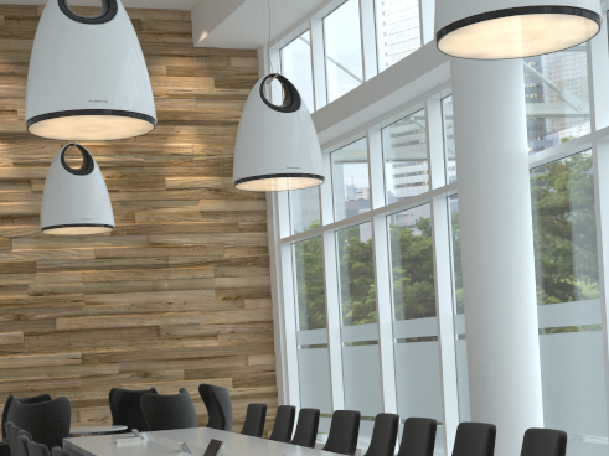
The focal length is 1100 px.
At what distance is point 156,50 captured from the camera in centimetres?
1678

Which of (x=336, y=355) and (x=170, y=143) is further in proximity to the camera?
(x=170, y=143)

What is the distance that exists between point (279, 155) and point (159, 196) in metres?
6.64

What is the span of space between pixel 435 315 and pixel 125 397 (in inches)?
178

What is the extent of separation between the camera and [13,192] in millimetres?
15956

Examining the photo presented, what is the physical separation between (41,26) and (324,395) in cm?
922

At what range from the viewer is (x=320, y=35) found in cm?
1562

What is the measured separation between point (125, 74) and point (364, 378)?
26.1ft

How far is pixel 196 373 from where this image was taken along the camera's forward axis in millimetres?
16370

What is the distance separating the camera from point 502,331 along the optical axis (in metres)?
9.74

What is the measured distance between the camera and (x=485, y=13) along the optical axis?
5631 mm

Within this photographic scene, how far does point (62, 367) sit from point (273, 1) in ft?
19.4

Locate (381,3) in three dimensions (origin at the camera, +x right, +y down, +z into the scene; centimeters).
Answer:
(95, -275, 1396)

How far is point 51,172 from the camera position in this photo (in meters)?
13.1

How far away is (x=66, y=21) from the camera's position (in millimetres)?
7368

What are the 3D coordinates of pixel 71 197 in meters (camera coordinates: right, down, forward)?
(-2.71, -0.34, 12.94)

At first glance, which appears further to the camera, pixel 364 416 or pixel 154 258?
pixel 154 258

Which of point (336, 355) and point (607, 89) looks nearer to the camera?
point (607, 89)

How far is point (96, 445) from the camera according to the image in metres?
9.91

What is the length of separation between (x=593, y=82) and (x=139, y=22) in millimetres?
9025

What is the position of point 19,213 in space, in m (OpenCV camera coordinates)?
(-4.08, -0.19, 15.92)

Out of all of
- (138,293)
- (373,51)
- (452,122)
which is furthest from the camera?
(138,293)

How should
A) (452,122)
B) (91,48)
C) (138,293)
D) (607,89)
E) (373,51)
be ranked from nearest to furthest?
(91,48)
(607,89)
(452,122)
(373,51)
(138,293)
